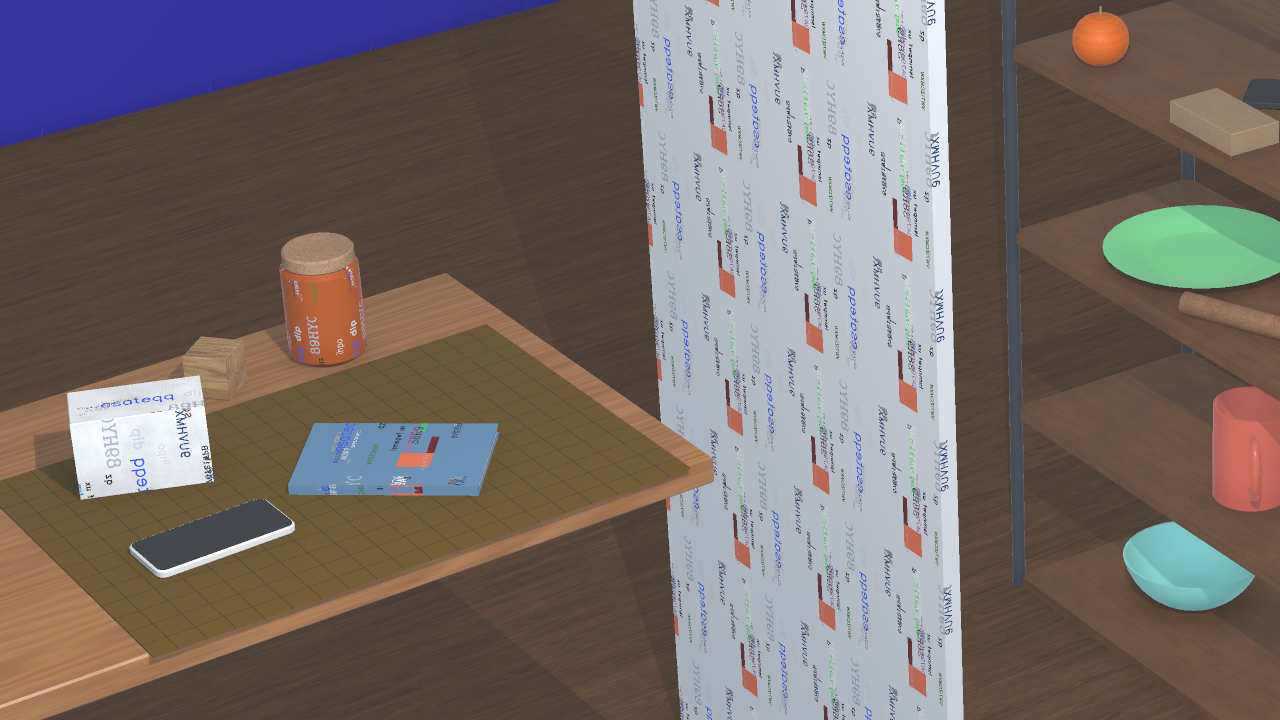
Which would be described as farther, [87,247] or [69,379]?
[87,247]

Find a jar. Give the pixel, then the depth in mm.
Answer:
(322, 300), 3687 mm

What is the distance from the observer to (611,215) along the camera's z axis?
5660 millimetres

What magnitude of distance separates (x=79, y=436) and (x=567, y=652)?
1.176 metres

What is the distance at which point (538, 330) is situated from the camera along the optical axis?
209.62 inches

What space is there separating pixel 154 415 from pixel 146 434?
0.021m

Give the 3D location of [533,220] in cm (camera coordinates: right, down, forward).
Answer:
(-16.1, -21.1, 566.1)

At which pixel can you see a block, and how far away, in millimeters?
(217,366), 3659 millimeters

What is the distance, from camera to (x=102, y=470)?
11.470 feet

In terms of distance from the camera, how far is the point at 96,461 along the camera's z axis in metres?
3.491

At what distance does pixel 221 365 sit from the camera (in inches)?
143.96

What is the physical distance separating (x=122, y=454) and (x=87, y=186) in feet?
8.020

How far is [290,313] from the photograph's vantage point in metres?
3.709

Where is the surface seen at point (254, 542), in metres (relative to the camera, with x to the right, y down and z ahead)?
(-0.350, 0.166, 3.403)

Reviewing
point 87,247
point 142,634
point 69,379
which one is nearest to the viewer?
point 142,634

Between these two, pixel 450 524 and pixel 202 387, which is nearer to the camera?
pixel 450 524

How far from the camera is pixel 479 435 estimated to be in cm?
355.0

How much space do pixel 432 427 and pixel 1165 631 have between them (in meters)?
1.243

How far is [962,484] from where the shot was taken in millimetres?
4846
